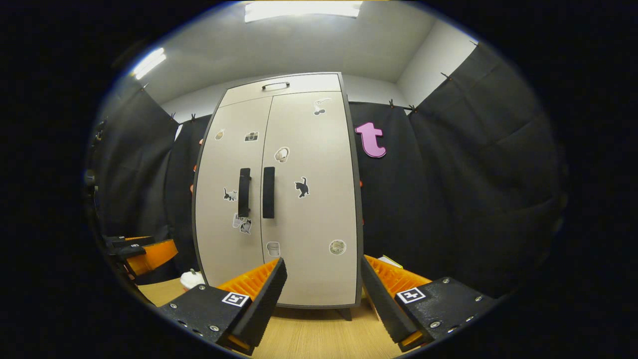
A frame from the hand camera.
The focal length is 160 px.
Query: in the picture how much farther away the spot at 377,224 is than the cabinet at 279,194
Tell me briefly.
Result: Just about 0.389 metres.
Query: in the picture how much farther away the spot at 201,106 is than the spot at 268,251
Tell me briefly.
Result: Just about 1.021 metres.
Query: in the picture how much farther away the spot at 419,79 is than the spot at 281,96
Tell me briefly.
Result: Just about 0.673 metres.
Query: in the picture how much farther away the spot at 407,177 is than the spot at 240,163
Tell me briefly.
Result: Just about 0.408 metres.
